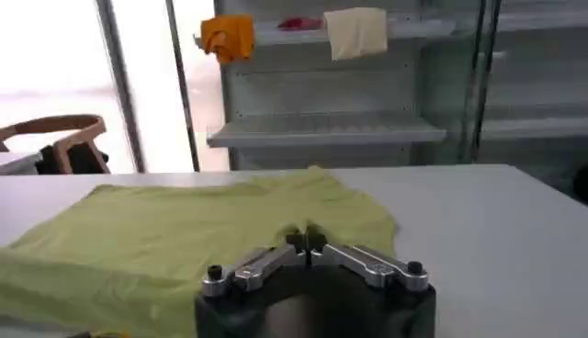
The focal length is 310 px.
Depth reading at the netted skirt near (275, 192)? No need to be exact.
no netted skirt in view
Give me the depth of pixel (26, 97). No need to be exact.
1.8 metres
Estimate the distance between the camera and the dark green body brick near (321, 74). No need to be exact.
no dark green body brick in view
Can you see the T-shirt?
yes
